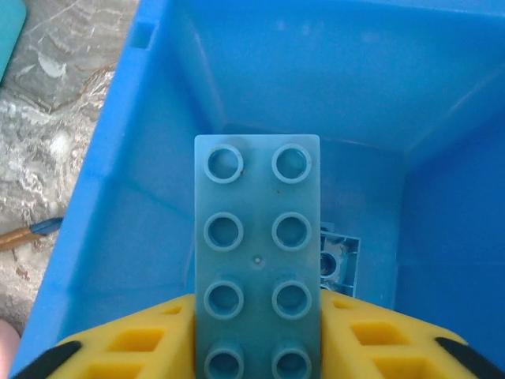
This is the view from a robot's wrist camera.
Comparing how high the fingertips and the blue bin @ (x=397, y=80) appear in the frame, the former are lower.
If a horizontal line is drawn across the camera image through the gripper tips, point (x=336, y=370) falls below it.
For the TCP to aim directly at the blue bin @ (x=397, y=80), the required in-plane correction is 64 mm right and 58 mm up.
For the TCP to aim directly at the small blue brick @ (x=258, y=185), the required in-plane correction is 0 mm right and 41 mm up.
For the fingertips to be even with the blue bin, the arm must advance 75 mm.
